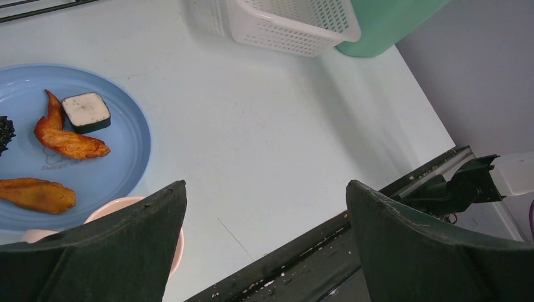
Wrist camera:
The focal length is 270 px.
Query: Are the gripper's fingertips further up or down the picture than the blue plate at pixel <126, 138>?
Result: Down
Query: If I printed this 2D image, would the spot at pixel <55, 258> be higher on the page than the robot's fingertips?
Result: No
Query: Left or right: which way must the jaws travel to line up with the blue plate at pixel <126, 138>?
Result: Left
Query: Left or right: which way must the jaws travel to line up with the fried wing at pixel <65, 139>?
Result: Left
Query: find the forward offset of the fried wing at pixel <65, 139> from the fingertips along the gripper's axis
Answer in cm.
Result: 12.1 centimeters
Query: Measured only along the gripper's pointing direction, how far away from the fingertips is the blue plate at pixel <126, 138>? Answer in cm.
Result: 15.5 centimeters
